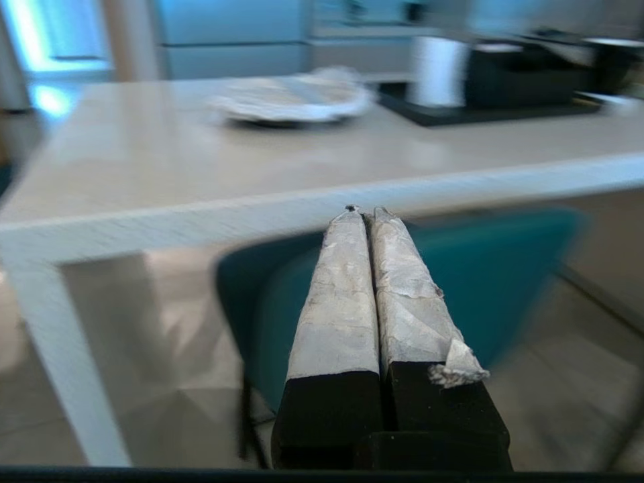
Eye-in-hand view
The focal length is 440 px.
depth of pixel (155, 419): 74.1 cm
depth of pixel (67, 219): 34.9 cm
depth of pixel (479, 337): 50.7 cm
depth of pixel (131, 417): 55.2 cm
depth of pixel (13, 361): 137.1 cm
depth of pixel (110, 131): 53.3 cm
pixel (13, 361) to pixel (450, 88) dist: 150.3 cm
